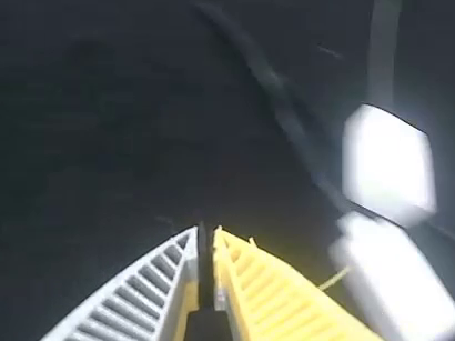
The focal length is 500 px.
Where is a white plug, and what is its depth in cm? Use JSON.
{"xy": [402, 297], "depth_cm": 20.1}
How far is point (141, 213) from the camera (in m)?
0.197
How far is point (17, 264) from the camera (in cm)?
17.4
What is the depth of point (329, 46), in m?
0.273
